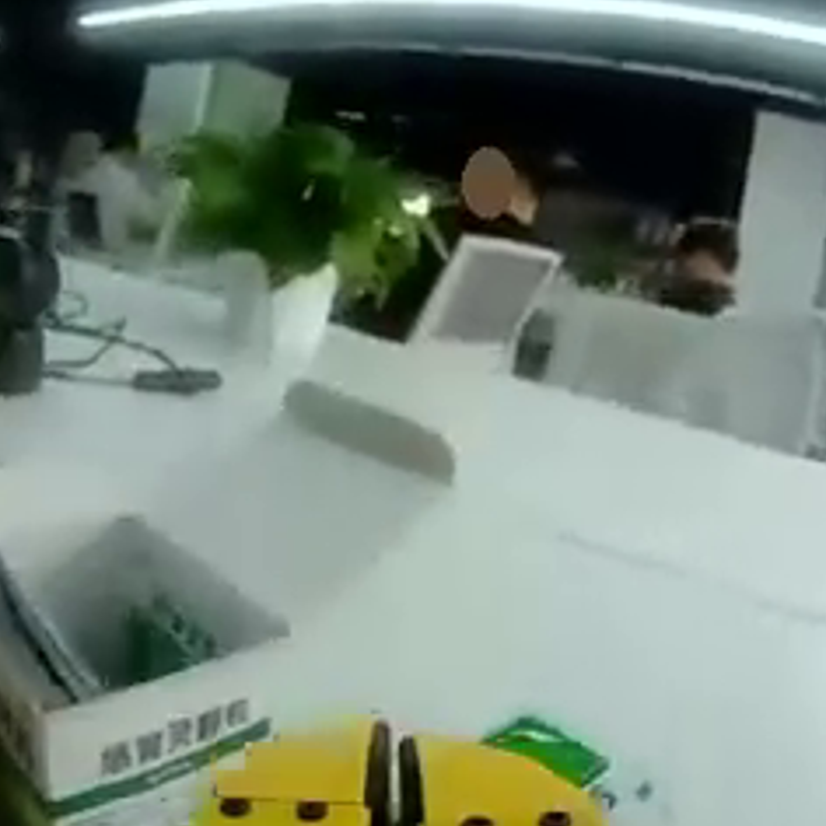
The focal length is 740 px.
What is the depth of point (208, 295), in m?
1.390
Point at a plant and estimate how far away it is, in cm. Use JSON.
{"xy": [295, 194], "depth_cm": 86.4}
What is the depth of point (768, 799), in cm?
24.1
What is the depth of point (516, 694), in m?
0.304
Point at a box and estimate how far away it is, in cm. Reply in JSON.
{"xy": [110, 708], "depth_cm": 14.3}
